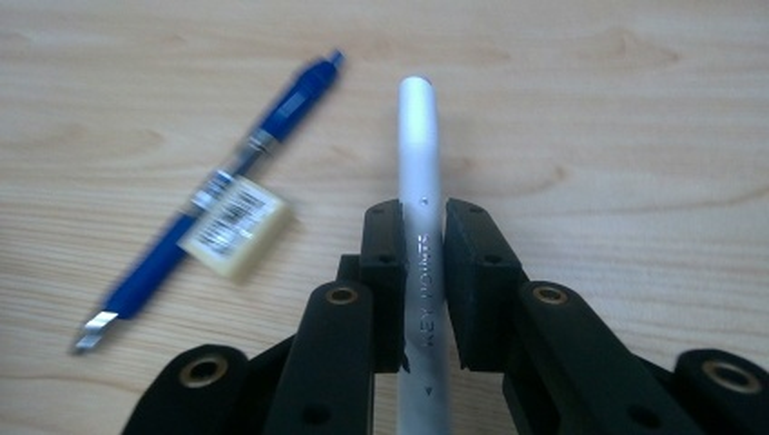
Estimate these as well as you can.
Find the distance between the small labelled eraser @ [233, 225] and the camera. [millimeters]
approx. 131 mm
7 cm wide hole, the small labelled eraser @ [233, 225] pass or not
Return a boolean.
true
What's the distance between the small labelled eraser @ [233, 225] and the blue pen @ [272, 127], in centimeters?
approx. 4.5 cm
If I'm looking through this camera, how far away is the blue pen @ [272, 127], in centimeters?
approx. 15.4 cm
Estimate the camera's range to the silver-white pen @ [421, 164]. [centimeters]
approx. 11.2 cm
